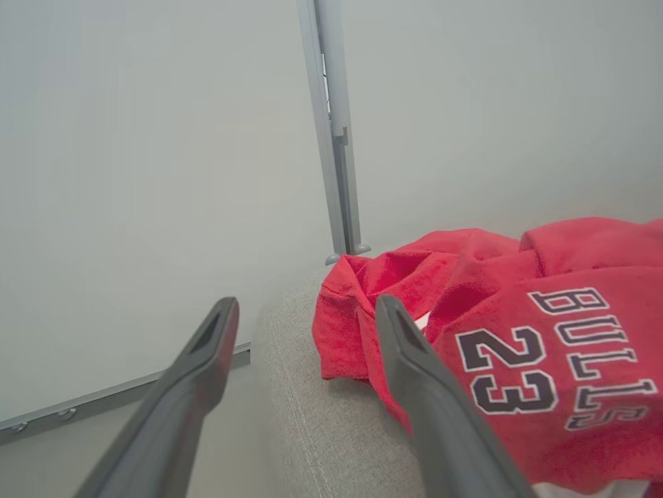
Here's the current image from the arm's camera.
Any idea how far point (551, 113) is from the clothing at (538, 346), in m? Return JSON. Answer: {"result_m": 0.936}
